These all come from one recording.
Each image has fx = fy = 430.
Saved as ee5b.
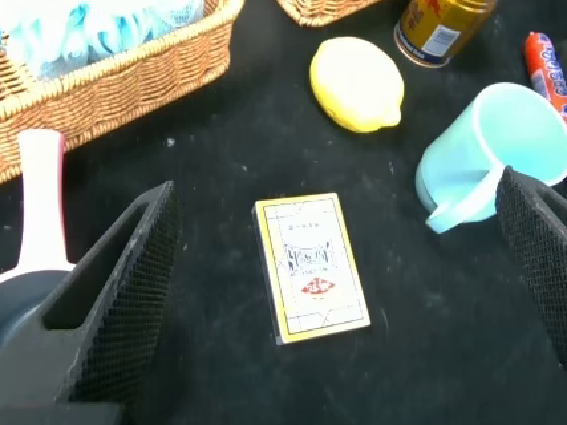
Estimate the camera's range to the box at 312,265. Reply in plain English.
That's 29.1 cm.
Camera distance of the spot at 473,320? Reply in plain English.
It's about 31.8 cm away.
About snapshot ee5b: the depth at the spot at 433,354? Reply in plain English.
Depth: 30.0 cm.
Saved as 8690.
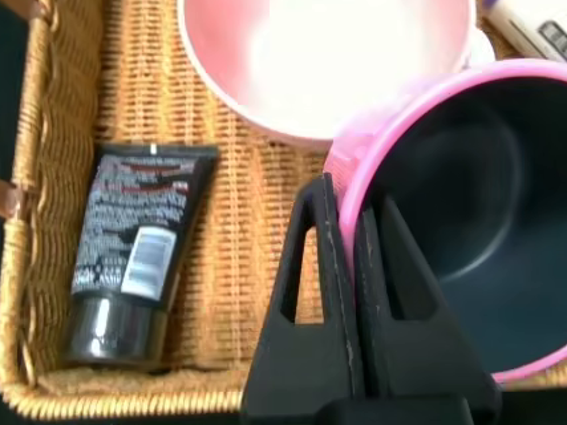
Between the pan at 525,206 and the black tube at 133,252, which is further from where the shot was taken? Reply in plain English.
I think the black tube.
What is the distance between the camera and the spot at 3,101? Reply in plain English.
I'd estimate 29.8 cm.
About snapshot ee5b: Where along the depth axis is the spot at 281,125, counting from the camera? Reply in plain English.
Somewhere near 35.1 cm.
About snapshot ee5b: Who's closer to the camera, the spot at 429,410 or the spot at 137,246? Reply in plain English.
The spot at 137,246 is closer.
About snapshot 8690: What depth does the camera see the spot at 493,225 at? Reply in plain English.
Close to 13.6 cm.
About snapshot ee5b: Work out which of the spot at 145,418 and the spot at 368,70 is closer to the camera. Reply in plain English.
Closer: the spot at 145,418
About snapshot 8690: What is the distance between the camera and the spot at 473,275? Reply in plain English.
Close to 13.4 cm.
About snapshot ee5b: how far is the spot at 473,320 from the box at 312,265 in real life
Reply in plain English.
13.4 cm
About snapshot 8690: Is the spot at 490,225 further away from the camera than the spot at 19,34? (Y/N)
N
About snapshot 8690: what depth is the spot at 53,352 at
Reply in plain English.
Around 20.9 cm.
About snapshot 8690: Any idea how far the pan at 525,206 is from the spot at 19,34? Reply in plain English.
34.3 cm or so.
